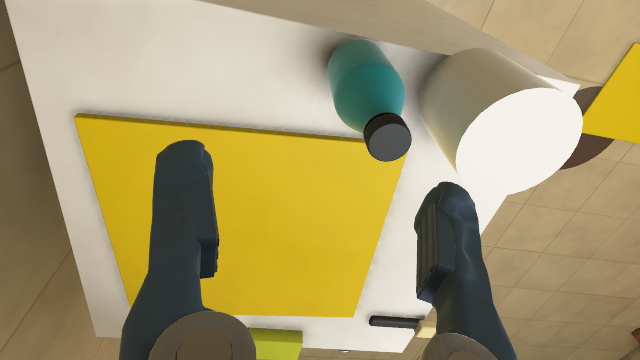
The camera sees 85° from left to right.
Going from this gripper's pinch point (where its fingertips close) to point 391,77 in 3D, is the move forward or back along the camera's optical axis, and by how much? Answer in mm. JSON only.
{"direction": "forward", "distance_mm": 163}

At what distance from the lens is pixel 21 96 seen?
1.928 ft

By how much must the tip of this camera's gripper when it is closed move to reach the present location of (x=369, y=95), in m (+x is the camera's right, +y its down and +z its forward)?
(0.038, -0.068, 0.148)

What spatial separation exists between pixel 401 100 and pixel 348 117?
0.04m

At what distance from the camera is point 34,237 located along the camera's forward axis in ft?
2.22

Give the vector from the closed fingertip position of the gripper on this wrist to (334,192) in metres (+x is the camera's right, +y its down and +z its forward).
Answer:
(0.019, 0.014, 0.334)

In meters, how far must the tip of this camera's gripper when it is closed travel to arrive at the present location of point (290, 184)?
0.32

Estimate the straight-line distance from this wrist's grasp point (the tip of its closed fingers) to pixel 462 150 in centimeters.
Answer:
22.5

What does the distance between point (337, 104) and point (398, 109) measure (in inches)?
2.22

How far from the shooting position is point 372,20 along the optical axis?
17.60 inches

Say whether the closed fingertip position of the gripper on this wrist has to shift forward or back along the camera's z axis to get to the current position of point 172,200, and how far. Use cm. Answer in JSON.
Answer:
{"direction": "back", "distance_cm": 3.2}

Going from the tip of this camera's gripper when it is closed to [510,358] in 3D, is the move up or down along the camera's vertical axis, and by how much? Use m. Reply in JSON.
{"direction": "down", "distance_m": 0.036}

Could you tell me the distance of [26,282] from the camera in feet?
2.21

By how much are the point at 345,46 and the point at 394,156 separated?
0.493ft

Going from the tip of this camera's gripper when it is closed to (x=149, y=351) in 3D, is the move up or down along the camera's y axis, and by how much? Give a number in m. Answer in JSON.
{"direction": "down", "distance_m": 0.028}

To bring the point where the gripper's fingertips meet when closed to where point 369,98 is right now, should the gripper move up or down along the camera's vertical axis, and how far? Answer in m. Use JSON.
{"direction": "up", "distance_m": 0.065}

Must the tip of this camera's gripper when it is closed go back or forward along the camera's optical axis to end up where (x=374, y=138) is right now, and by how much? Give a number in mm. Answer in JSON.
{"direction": "forward", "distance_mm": 119}

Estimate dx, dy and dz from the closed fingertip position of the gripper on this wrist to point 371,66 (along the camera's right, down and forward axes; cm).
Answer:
(4.2, -9.6, 16.5)

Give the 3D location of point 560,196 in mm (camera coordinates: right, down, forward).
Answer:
(1149, 79, 1659)

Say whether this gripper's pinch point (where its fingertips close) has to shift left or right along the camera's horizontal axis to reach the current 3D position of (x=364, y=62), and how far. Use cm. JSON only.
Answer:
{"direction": "right", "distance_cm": 3.7}
